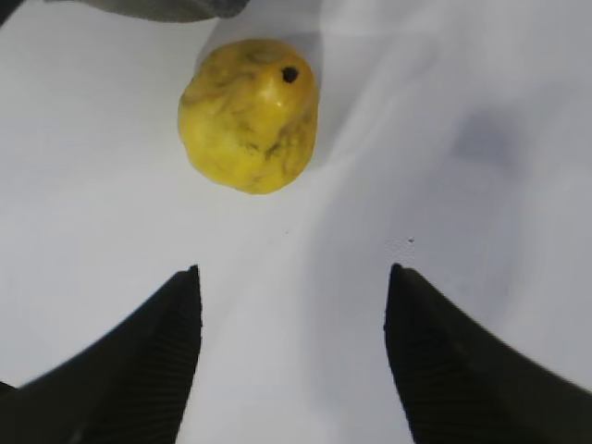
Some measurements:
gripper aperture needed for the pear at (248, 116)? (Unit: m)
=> About 0.064 m, judging by the image.
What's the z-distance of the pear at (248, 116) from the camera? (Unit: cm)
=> Approximately 18.1 cm.
